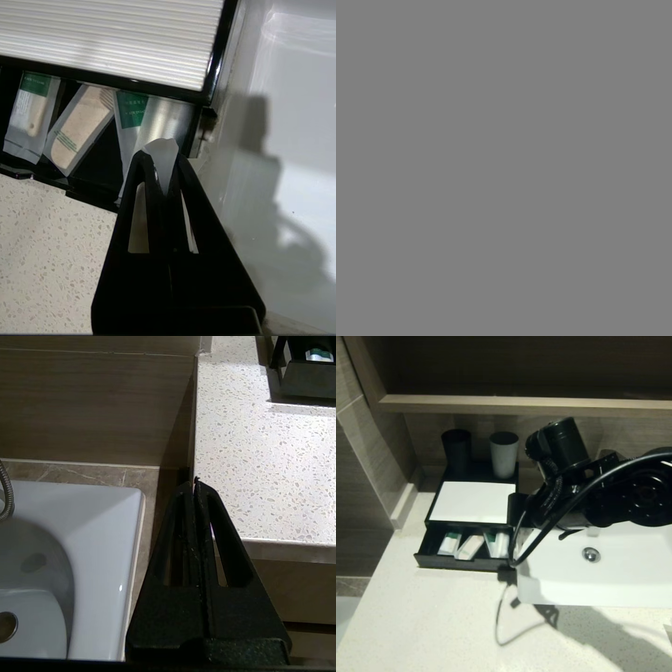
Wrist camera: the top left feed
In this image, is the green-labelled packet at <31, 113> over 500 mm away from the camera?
No
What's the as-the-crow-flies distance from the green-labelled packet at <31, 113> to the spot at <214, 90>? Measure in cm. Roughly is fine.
Estimated: 16 cm.
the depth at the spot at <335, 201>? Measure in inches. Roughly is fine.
Estimated at 14 in.
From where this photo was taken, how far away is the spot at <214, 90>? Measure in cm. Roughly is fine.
It's about 19 cm away.
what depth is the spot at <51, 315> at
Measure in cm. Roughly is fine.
Approximately 30 cm.
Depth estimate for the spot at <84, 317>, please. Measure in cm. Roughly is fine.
Its depth is about 29 cm.
